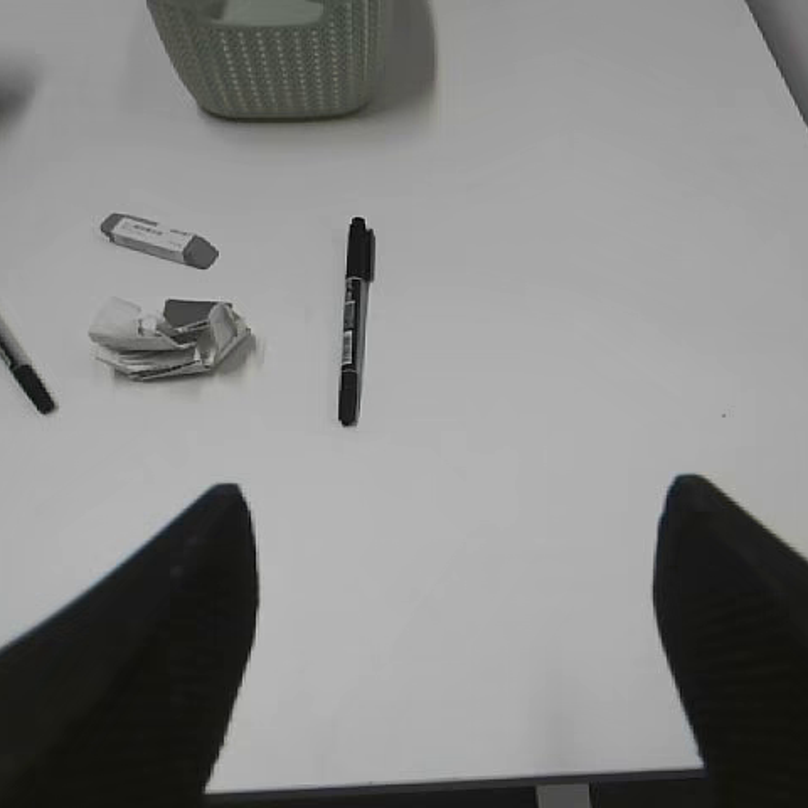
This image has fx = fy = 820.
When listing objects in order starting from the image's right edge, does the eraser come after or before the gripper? after
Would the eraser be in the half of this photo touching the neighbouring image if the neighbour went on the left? yes
